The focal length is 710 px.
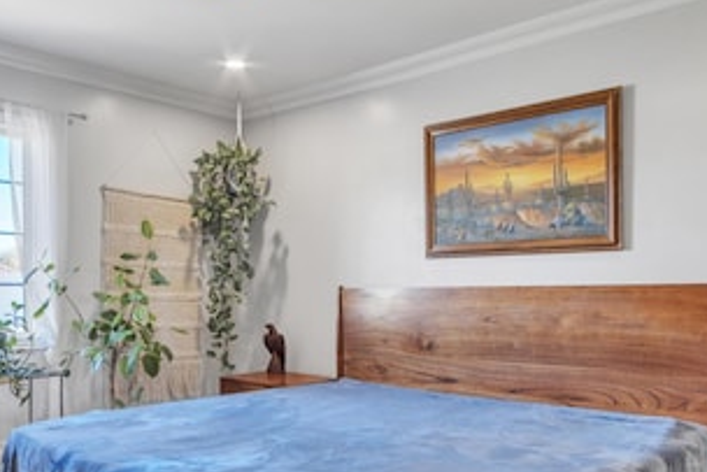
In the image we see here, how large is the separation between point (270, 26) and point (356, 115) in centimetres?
104

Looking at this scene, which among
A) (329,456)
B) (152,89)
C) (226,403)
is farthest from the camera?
(152,89)

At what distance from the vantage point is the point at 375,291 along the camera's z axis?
436 cm

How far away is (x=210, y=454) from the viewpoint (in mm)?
2332

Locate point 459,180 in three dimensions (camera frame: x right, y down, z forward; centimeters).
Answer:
(58, -31, 421)

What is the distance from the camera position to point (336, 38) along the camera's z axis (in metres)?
4.09

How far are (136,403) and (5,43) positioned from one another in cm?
229

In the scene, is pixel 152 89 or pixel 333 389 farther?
pixel 152 89

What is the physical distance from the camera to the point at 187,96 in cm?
500

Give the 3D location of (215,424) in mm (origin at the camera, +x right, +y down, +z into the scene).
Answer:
(-573, 775, 2827)

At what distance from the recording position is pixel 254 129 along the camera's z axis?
536 cm

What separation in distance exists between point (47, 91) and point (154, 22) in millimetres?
958

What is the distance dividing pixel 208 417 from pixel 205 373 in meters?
2.12

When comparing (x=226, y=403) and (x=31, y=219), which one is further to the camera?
(x=31, y=219)

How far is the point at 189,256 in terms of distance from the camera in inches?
195

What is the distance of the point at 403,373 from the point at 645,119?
1.81 metres

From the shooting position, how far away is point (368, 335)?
14.3 ft

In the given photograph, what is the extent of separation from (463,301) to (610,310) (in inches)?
30.1

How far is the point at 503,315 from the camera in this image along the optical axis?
3.82m

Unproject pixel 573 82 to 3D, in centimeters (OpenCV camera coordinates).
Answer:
(110, -77, 387)

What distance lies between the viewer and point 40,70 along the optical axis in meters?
4.14

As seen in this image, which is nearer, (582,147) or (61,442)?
(61,442)

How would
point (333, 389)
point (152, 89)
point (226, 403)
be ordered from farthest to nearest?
point (152, 89)
point (333, 389)
point (226, 403)
